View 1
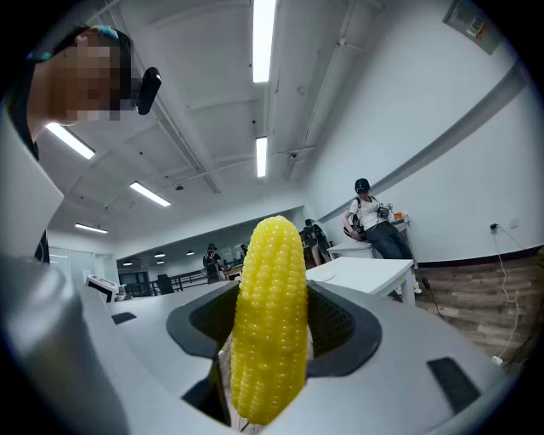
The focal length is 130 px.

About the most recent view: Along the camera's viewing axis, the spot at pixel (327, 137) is 2.4 m out.
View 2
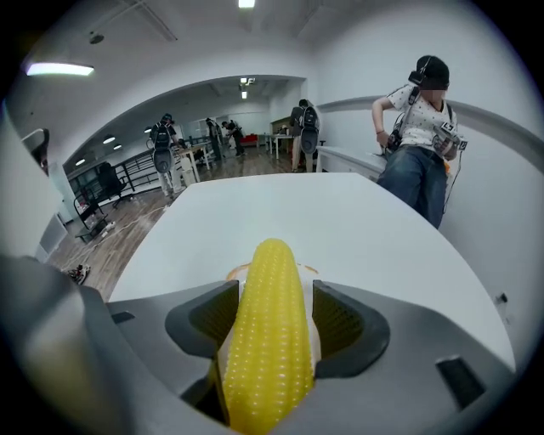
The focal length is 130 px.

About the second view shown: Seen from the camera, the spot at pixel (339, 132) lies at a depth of 2.0 m.
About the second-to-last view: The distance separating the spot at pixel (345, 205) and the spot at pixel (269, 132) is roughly 2.2 m.
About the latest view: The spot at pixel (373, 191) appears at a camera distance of 0.3 m.
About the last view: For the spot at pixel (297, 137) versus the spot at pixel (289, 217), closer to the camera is the spot at pixel (289, 217).
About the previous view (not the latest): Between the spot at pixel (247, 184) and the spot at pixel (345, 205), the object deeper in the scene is the spot at pixel (247, 184).
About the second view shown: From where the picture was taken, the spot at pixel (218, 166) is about 3.6 m away.
